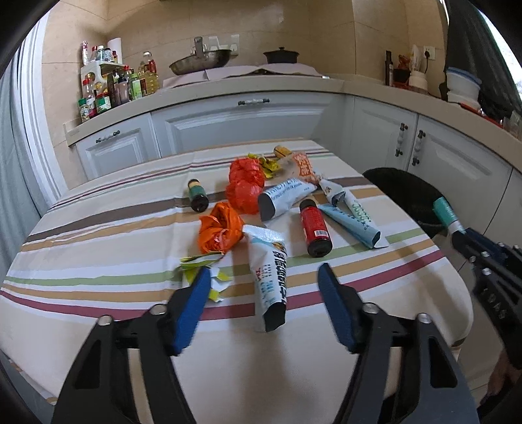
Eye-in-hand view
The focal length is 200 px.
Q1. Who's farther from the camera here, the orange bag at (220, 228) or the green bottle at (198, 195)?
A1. Of the orange bag at (220, 228) and the green bottle at (198, 195), the more remote from the camera is the green bottle.

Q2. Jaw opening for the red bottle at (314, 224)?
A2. The width across the red bottle at (314, 224) works out to 0.022 metres.

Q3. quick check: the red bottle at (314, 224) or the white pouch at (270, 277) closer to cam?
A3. Comparing the red bottle at (314, 224) with the white pouch at (270, 277), the nearer to the camera is the white pouch.

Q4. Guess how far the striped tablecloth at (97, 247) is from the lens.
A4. The distance from the camera to the striped tablecloth at (97, 247) comes out to 0.196 metres.

